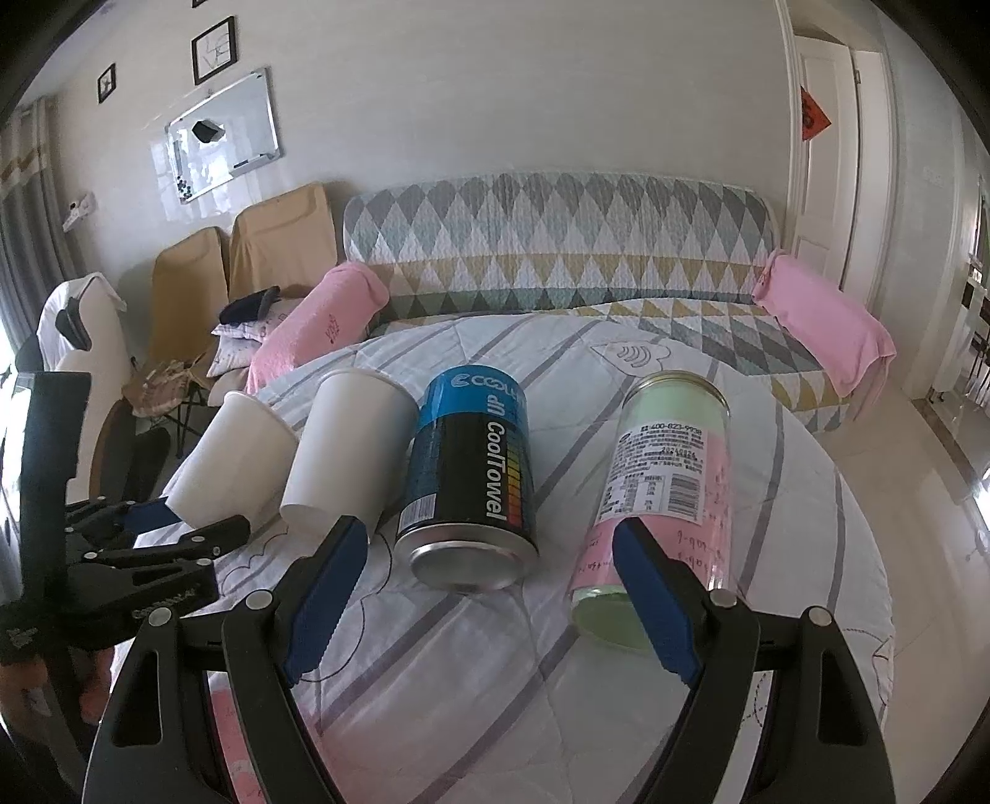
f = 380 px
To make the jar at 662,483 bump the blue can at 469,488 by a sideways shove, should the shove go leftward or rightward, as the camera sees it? leftward
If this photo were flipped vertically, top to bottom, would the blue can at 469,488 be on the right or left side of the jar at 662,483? left
